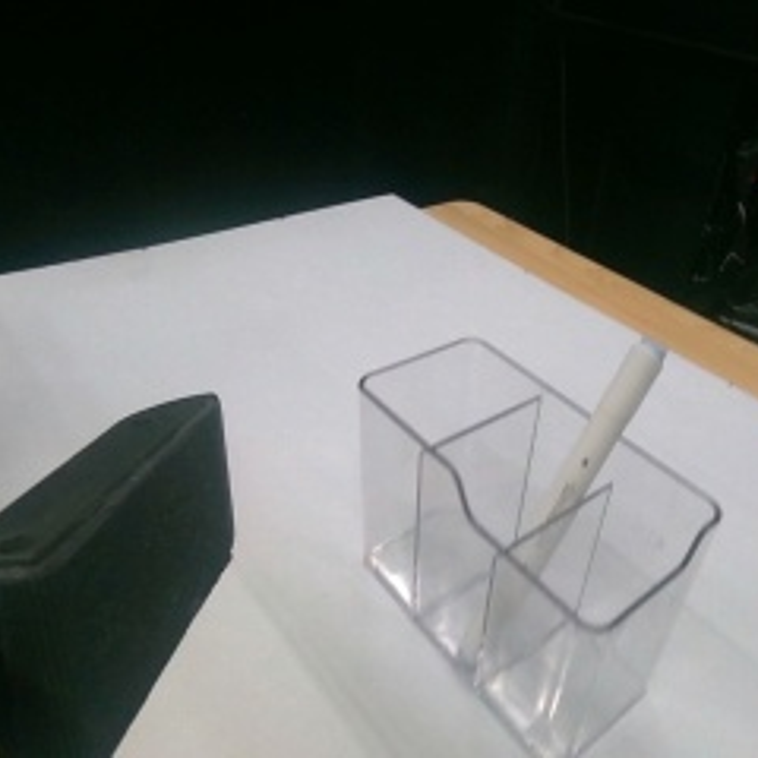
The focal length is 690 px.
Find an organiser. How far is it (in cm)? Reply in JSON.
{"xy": [547, 620], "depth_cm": 20.8}
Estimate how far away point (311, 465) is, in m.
0.370
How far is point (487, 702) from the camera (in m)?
0.264
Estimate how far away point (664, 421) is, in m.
0.430
